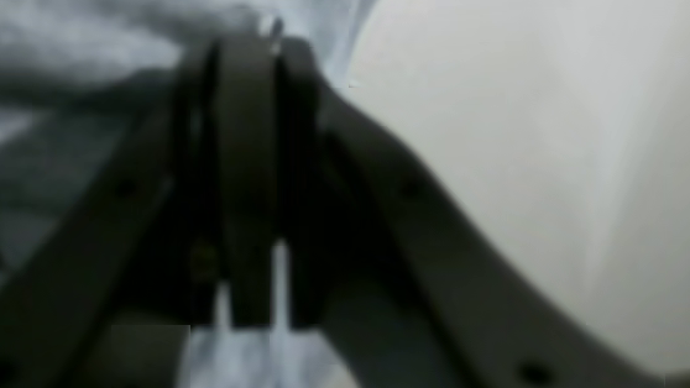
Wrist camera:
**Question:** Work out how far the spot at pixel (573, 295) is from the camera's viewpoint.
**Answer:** The range from the camera to the spot at pixel (573, 295) is 0.330 metres.

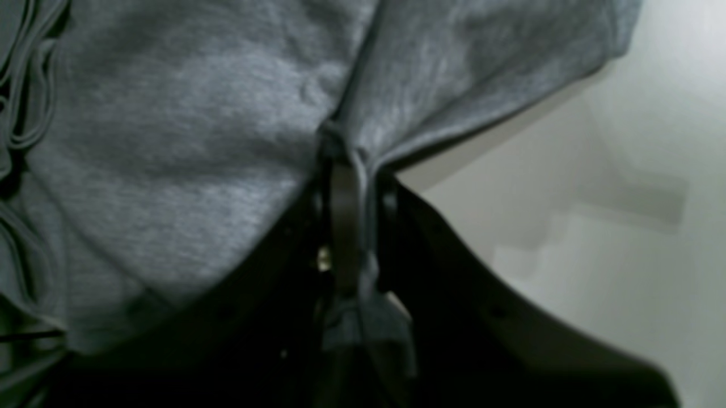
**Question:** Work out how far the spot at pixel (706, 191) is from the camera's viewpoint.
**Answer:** The range from the camera to the spot at pixel (706, 191) is 0.093 metres.

